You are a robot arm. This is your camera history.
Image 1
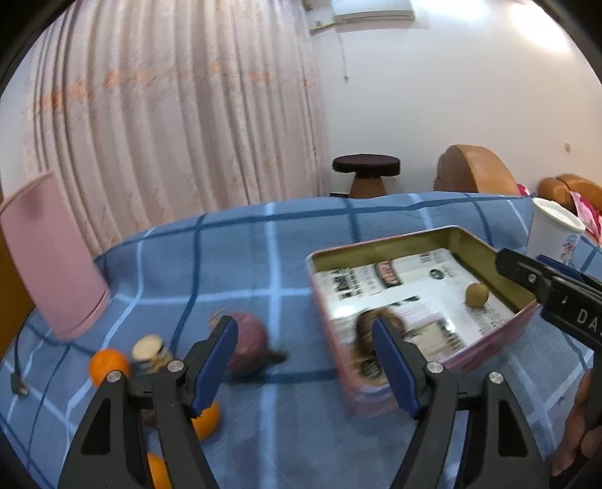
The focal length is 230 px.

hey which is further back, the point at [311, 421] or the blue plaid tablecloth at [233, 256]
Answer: The farther one is the blue plaid tablecloth at [233, 256].
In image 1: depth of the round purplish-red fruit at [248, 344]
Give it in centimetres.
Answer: Depth: 15.1 centimetres.
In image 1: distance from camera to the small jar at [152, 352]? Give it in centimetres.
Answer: Around 15.6 centimetres.
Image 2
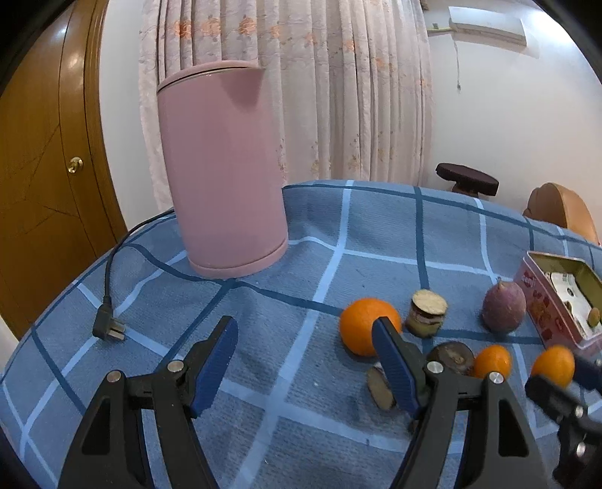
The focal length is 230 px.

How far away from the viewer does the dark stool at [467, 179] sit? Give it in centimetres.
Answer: Estimated at 147.3 centimetres.
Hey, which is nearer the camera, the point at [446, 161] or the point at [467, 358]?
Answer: The point at [467, 358] sits closer.
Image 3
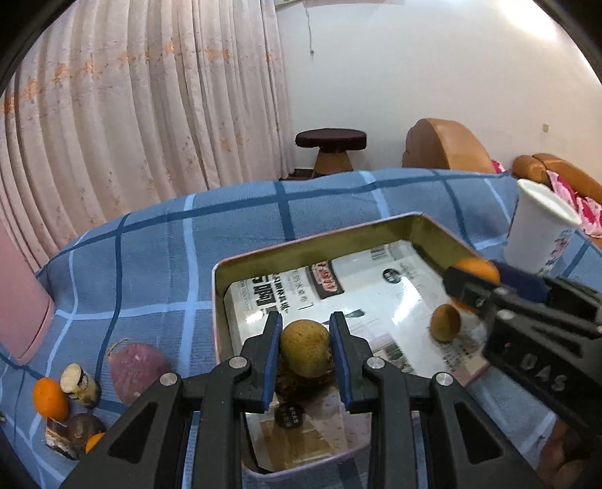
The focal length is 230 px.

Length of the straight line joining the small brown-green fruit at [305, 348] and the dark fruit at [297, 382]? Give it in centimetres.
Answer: approx 2.9 centimetres
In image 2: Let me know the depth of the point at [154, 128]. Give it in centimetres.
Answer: About 55.5 centimetres.
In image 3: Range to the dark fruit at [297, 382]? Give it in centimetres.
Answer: 11.6 centimetres, roughly.
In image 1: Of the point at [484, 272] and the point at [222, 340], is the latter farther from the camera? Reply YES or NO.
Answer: NO
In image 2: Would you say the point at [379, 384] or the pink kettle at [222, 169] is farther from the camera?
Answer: The pink kettle at [222, 169], by depth.
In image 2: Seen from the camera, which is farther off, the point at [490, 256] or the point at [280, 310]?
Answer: It would be the point at [490, 256].
